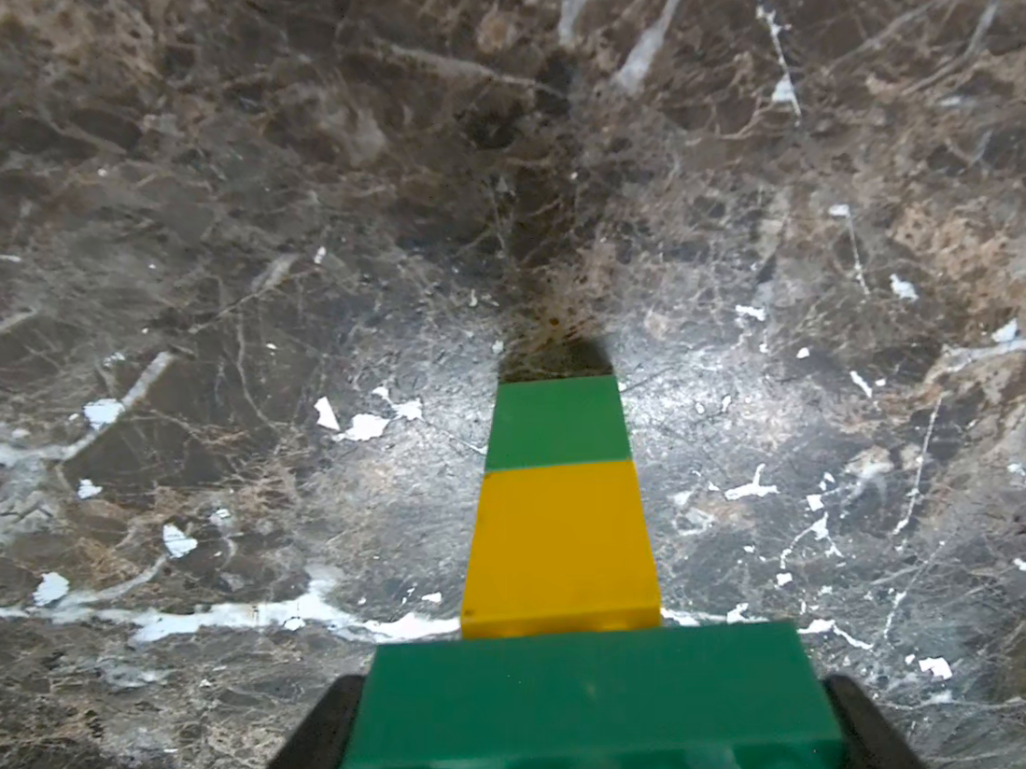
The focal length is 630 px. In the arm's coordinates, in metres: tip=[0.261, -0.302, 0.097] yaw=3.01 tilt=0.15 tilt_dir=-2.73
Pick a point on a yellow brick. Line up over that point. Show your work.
Yellow brick: pixel (561, 573)
Where the gripper would land: (587, 712)
Offset right in the picture ~ -0.002 m
Offset up in the picture ~ 0.011 m
Picture right, in the arm's axes = (cos(yaw), sin(yaw)) = (cos(3.01), sin(3.01)) = (-0.991, 0.131)
Picture up, in the arm's axes = (-sin(yaw), cos(yaw)) = (-0.131, -0.991)
Move = offset right * picture right + offset up * picture up = -0.002 * (-0.991, 0.131) + 0.011 * (-0.131, -0.991) = (0.001, -0.011) m
Goal = tip + move = (0.261, -0.302) + (0.001, -0.011) = (0.262, -0.313) m
Length of the move = sqrt(0.001**2 + (-0.011)**2) = 0.011 m
Lined up already (within 0.02 m)? 0.011 < 0.02, so yes
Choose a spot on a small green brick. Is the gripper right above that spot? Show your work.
Small green brick: pixel (561, 421)
Where the gripper would land: (587, 712)
Offset right in the picture ~ 0.001 m
Offset up in the picture ~ 0.014 m
Picture right, in the arm's axes = (cos(yaw), sin(yaw)) = (cos(3.01), sin(3.01)) = (-0.991, 0.131)
Picture up, in the arm's axes = (-sin(yaw), cos(yaw)) = (-0.131, -0.991)
Move = offset right * picture right + offset up * picture up = 0.001 * (-0.991, 0.131) + 0.014 * (-0.131, -0.991) = (-0.003, -0.014) m
Goal = tip + move = (0.261, -0.302) + (-0.003, -0.014) = (0.258, -0.316) m
Length of the move = sqrt((-0.003)**2 + (-0.014)**2) = 0.014 m
Lined up (within 0.02 m)? 0.014 < 0.02, so yes
